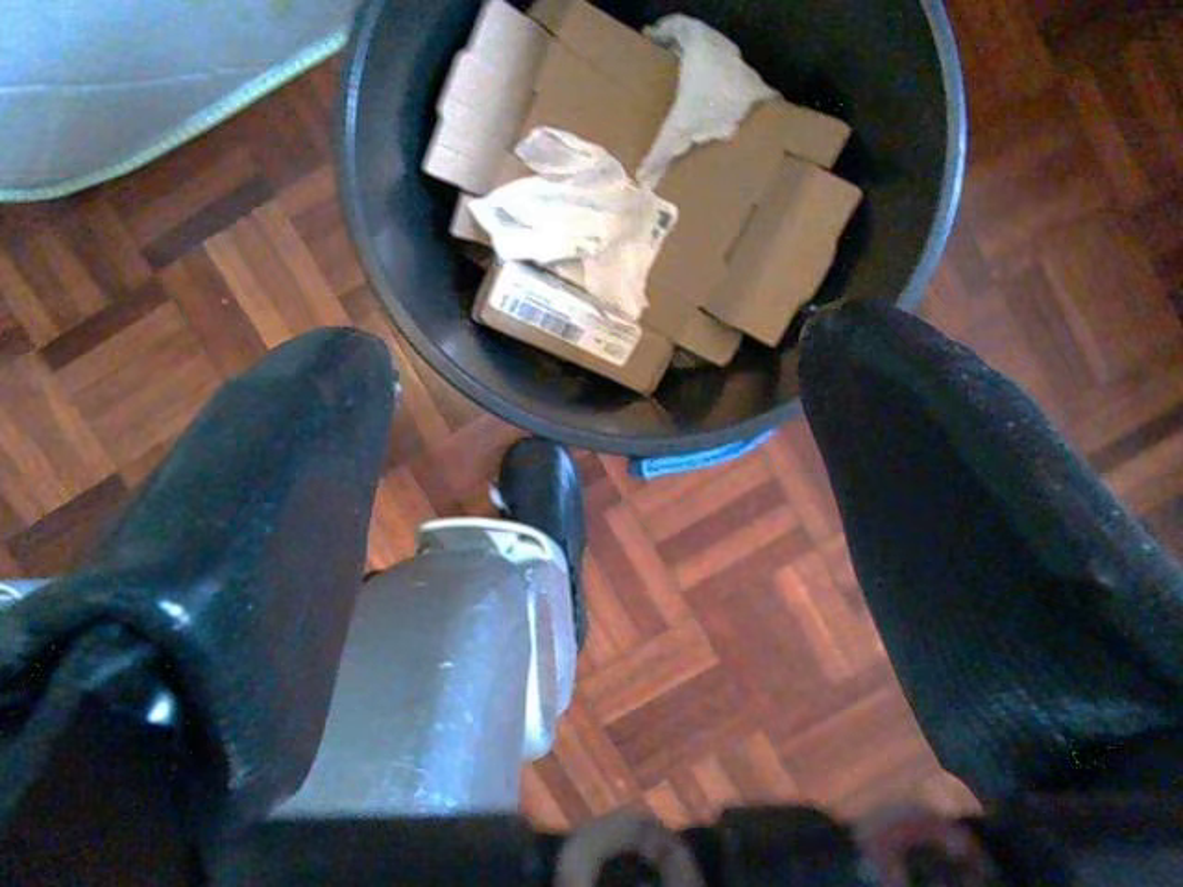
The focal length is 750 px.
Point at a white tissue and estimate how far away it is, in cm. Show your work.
Location: (581, 211)
Endpoints: (508, 183), (657, 253)
Apparent size = √((657 - 508)² + (253 - 183)²) = 165 px
Real size ≈ 10.2 cm
Depth = focal length × real size / apparent size = 750 × 10.2 / 165 = 46.4 cm
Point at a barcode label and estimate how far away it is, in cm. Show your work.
Location: (527, 294)
Endpoints: (498, 279), (635, 348)
Apparent size = √((635 - 498)² + (348 - 279)²) = 153 px
Real size ≈ 9.8 cm
Depth = focal length × real size / apparent size = 750 × 9.8 / 153 = 48.0 cm
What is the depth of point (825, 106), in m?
0.46
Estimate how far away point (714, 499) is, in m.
0.67
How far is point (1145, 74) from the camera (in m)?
0.64
